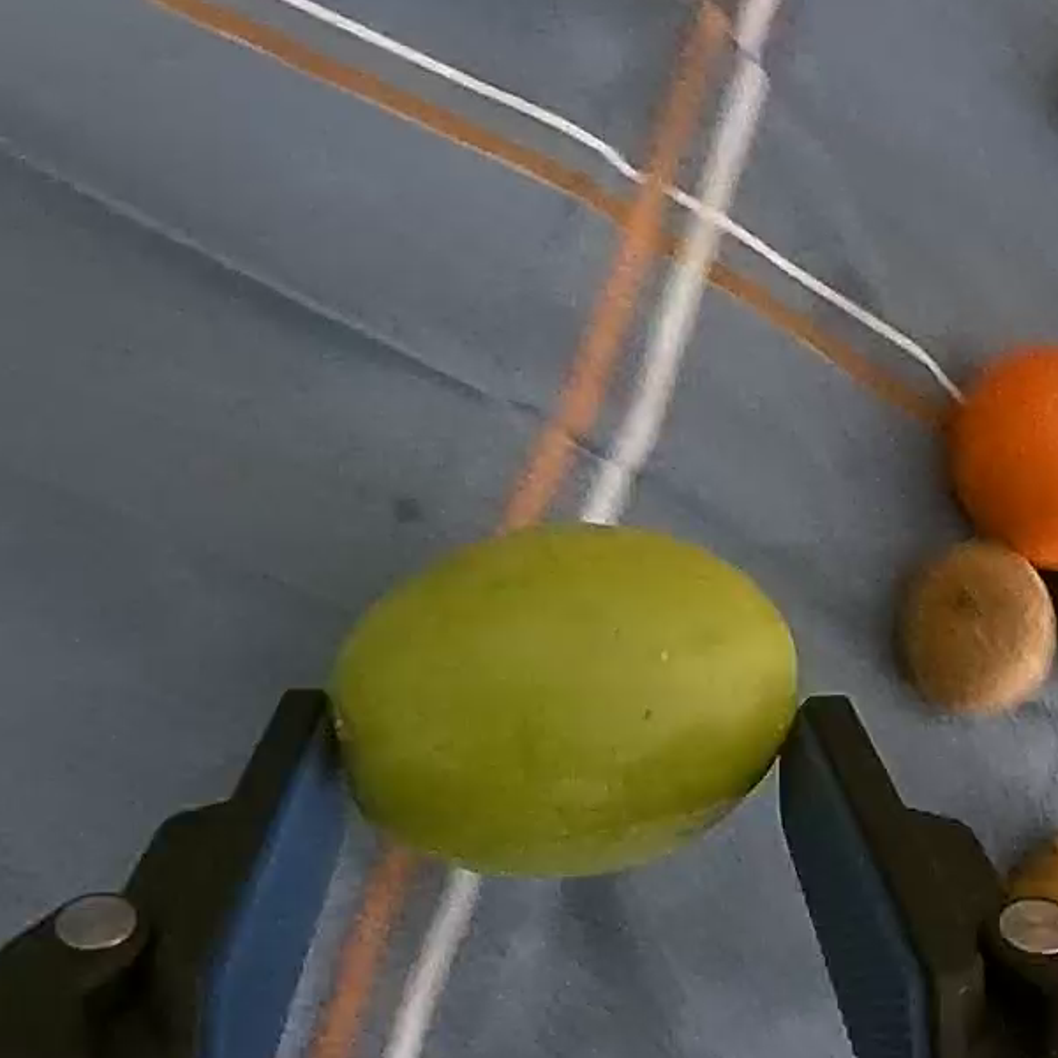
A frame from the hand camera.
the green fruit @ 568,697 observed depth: 102 mm
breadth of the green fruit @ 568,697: 48 mm
